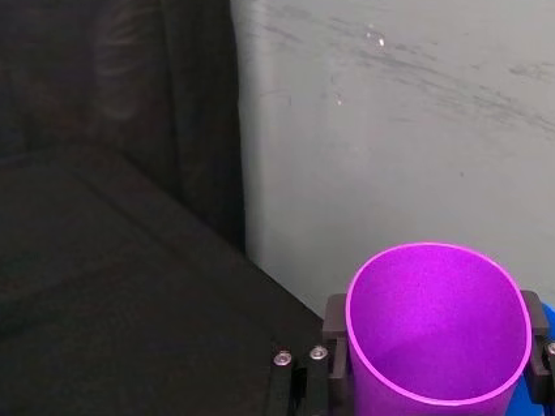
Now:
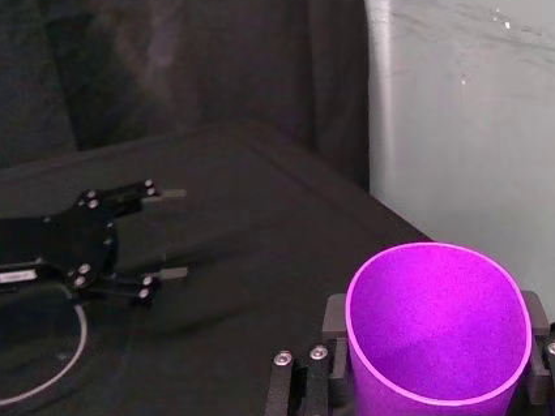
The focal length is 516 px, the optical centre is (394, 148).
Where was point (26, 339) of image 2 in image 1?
out of view
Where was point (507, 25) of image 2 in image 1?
[381, 42]
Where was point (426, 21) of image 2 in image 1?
[299, 36]
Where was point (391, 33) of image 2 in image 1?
[264, 48]
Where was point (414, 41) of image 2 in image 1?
[288, 57]
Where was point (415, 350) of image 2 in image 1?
moved
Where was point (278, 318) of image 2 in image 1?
out of view
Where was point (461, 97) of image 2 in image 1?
[338, 119]
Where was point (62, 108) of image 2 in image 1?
out of view
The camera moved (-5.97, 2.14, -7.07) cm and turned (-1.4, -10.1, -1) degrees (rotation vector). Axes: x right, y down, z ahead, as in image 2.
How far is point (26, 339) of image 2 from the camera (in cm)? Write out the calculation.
In image 1: out of view, so can't triangulate
Estimated depth ≈ 43.0 cm
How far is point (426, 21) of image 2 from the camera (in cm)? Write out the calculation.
In image 1: (299, 36)
Lens distortion: small
Without the rotation = (299, 36) rotated by (1.4, 10.1, 1) degrees = (393, 24)
Parallax in x = 393 − 426 = -33 px
Pixels from centre = 393 − 394 = -1 px
Depth = (focal length × move right − pixels from centre × move ahead) / parallax = (516 × (-5.97) − (-1) × (-7.07)) / (-33) = (-3080.52 − 7.07) / (-33) = -3087.59 / (-33) = 93.6 cm
